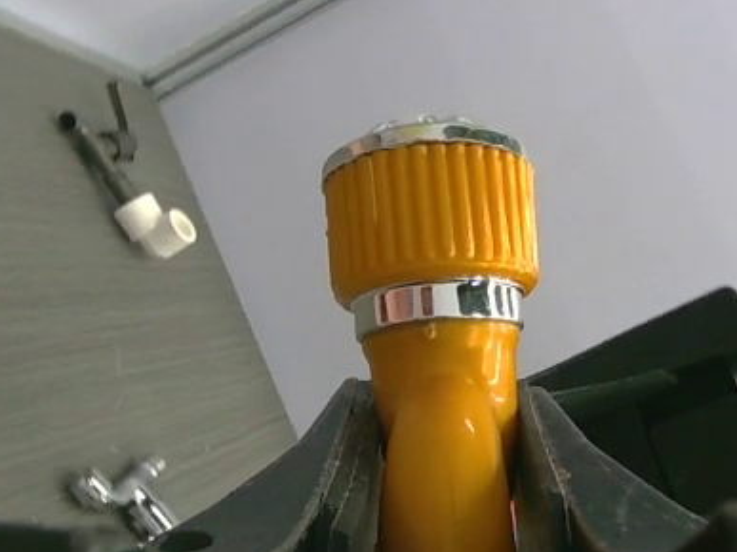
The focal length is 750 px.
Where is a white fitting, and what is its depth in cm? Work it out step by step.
Pixel: (162, 231)
Opposite edges: (128, 204), (184, 247)
Size in the image = √((184 - 128)² + (247 - 204)²) = 71 px
Actual size ≈ 6.0 cm
Distance = focal length · actual size / size in the image = 750 · 6.0 / 71 = 63.4 cm
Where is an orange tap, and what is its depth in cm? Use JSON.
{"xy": [429, 197], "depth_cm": 12.5}
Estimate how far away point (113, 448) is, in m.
0.546
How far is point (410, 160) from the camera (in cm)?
12.6
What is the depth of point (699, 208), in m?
0.776
